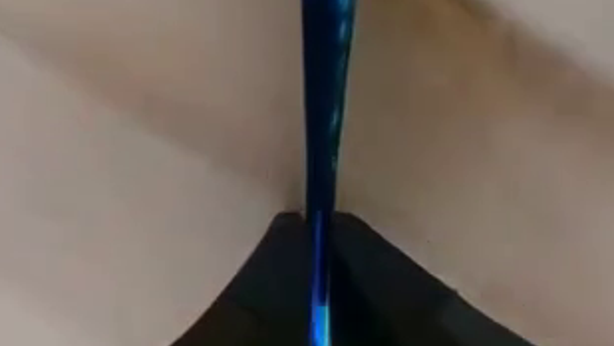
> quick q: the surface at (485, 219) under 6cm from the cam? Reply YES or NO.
NO.
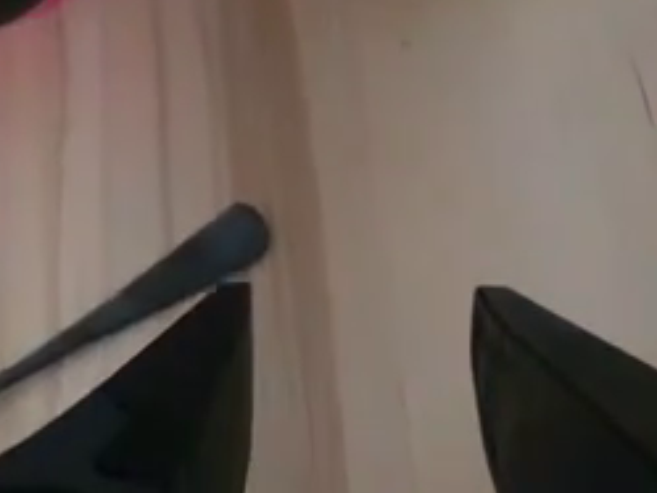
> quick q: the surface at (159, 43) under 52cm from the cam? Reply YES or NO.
YES.
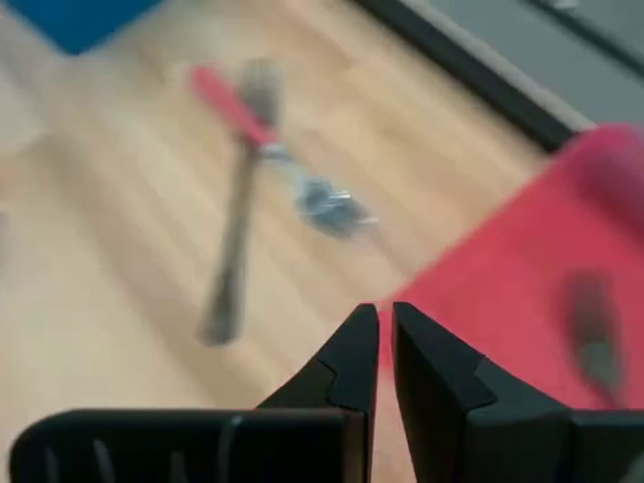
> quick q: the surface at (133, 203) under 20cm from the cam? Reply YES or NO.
NO.
